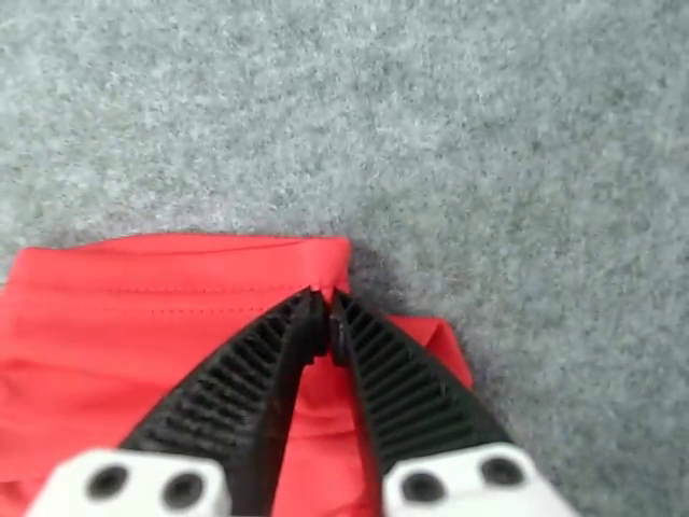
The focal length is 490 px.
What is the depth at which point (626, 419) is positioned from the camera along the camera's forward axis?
0.130 metres

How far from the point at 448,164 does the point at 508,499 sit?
0.276 feet

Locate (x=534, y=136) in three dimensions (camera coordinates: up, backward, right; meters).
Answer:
(0.030, -0.129, 0.051)

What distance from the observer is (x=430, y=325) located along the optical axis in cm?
12.8

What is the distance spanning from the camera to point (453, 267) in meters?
0.132

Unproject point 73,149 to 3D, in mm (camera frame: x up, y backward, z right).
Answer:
(30, -143, -77)

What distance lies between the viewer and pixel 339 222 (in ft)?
0.443

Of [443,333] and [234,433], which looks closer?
[234,433]

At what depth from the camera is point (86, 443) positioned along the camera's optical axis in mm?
135

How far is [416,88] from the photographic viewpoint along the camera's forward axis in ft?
0.430

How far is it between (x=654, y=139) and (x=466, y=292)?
0.203ft

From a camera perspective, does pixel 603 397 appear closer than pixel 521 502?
No

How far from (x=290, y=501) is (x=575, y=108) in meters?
0.129

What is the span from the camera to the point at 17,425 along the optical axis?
13.7cm

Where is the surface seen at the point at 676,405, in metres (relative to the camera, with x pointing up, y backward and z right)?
(-0.041, -0.129, 0.089)

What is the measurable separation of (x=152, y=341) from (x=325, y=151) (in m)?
0.071

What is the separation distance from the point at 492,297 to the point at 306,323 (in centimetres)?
5.1

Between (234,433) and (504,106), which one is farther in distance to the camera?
(504,106)

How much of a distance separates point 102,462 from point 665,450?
0.136 metres

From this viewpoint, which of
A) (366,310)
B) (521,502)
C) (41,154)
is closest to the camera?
(521,502)

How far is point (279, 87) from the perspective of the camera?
0.443 ft

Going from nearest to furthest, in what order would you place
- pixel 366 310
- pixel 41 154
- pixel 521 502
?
pixel 521 502
pixel 366 310
pixel 41 154

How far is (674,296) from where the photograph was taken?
128mm
